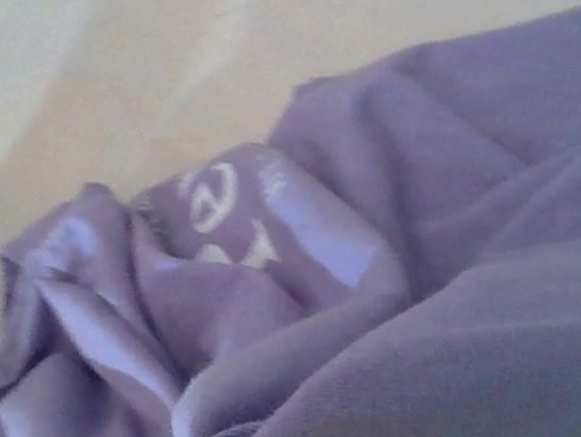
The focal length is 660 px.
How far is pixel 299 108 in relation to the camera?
277mm

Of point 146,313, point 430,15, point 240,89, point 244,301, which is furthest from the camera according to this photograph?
point 240,89

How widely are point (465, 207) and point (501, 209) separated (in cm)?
1.2

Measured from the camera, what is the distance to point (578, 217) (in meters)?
0.21

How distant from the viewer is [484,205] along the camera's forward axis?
0.750ft

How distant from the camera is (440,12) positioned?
0.29 meters

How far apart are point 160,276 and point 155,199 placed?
0.05 metres

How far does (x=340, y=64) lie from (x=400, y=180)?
0.295 ft

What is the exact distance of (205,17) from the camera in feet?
1.21

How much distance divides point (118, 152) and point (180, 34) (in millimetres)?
74

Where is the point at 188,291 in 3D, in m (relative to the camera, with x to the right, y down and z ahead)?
(-0.041, 0.029, 0.258)

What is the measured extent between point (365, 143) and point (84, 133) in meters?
0.21

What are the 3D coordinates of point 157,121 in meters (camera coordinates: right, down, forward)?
(-0.074, -0.053, 0.362)

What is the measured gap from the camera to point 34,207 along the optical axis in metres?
0.39

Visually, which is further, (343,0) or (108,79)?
(108,79)

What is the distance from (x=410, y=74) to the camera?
10.33 inches

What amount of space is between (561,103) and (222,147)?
157 millimetres

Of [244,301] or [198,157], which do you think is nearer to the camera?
[244,301]

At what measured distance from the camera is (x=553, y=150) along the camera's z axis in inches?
9.11

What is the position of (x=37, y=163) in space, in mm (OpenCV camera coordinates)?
(-160, -35, 406)

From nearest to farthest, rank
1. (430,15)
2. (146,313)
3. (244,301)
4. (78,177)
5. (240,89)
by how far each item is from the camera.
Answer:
1. (244,301)
2. (146,313)
3. (430,15)
4. (240,89)
5. (78,177)

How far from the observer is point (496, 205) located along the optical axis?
226mm

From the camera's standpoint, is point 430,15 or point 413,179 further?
point 430,15
